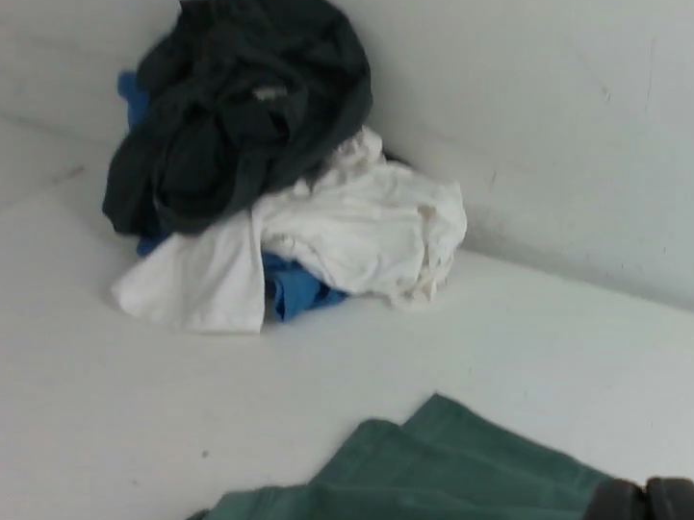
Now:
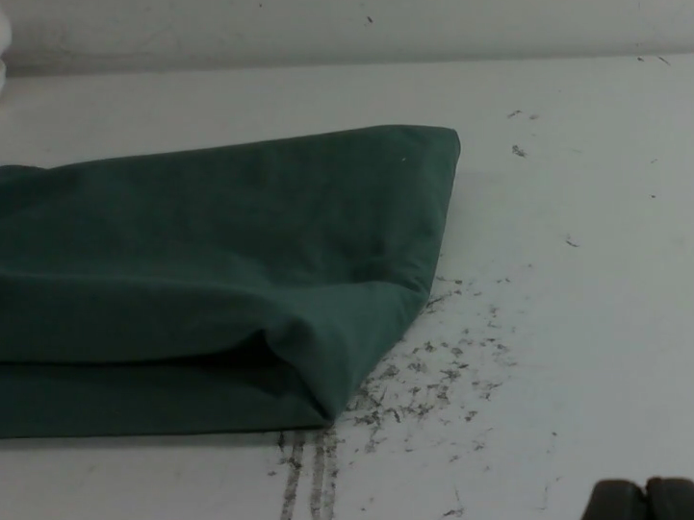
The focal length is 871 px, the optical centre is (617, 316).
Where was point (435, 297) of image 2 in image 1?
out of view
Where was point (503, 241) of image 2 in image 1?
out of view
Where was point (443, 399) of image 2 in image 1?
out of view
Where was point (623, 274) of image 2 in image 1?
out of view
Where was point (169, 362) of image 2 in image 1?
out of view
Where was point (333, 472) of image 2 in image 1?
out of view
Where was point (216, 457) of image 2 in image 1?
out of view
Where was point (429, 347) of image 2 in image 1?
out of view
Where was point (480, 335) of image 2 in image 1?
out of view
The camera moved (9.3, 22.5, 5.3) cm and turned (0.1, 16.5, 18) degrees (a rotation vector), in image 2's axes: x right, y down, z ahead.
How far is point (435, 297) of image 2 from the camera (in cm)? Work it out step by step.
Same point in image 1: out of view, so can't triangulate
Depth by eye ≈ 42.8 cm
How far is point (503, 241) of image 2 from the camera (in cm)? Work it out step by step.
Same point in image 1: out of view, so can't triangulate
Depth by eye ≈ 47.4 cm
